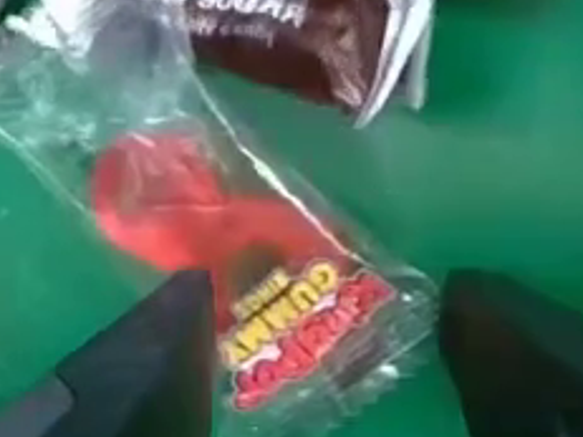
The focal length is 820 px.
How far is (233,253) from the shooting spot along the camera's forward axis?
11.8cm

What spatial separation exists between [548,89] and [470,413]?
0.042m

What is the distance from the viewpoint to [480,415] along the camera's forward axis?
0.323 ft

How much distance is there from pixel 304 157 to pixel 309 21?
0.072 ft

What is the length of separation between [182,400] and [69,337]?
0.074 meters

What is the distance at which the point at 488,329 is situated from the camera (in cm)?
9.5

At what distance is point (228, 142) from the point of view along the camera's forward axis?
0.122 metres

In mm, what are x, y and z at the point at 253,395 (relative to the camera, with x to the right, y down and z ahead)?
(-5, 25, 118)

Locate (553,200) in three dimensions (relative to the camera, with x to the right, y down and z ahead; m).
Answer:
(0.033, -0.002, 0.106)

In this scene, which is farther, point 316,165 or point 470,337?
point 316,165

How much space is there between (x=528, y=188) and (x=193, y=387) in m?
0.051

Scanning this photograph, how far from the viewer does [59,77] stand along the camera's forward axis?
0.135m

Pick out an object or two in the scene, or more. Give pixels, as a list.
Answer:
- clear-wrapped red gummy candy (218,241)

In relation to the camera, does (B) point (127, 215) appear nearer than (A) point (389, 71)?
No

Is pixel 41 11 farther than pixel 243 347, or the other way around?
pixel 41 11

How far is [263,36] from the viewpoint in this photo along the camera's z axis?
4.45 inches

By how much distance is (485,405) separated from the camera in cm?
9.6

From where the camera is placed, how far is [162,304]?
93mm
